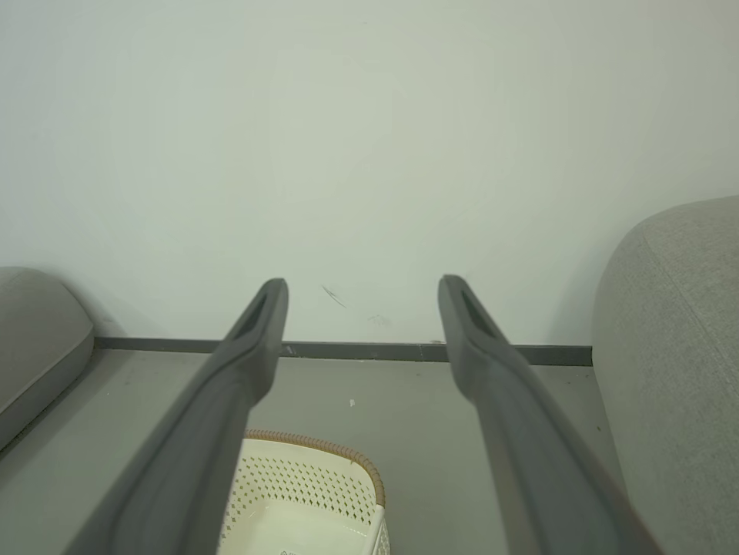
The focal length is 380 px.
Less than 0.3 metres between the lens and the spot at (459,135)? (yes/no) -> No
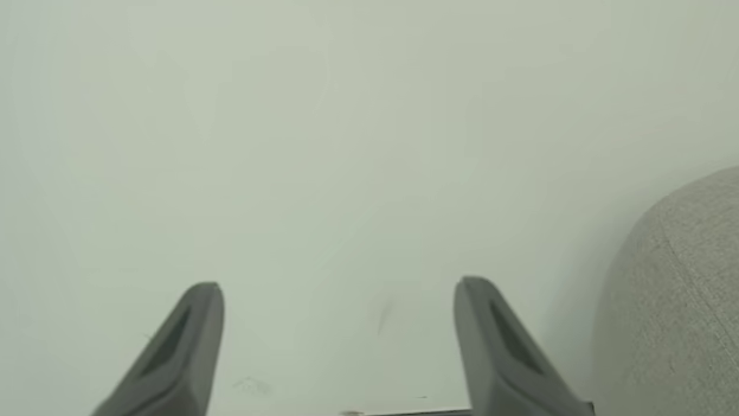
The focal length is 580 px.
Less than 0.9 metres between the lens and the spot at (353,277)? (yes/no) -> Yes
